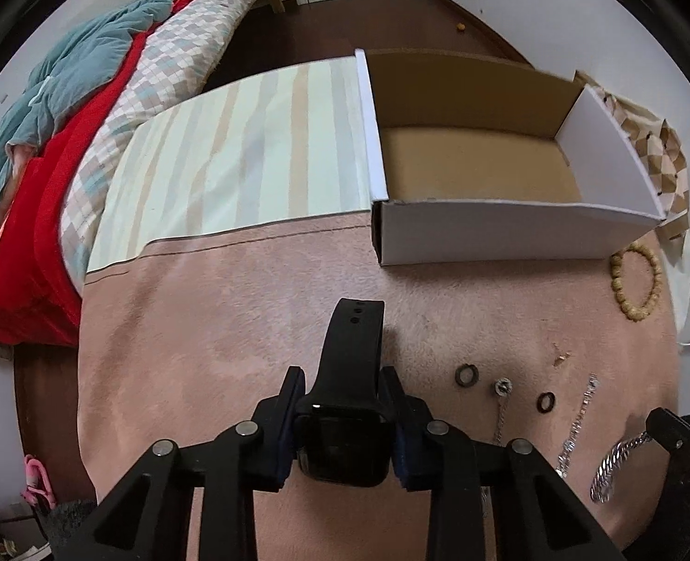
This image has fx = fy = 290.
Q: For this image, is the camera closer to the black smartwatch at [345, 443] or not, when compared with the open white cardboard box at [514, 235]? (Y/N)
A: Y
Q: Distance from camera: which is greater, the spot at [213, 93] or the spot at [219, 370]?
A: Of the spot at [213, 93] and the spot at [219, 370], the camera is farther from the spot at [213, 93].
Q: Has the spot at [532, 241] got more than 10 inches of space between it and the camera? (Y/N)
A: N
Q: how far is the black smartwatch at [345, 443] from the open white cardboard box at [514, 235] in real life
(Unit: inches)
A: From the open white cardboard box at [514, 235] to the black smartwatch at [345, 443] it is 4.6 inches.
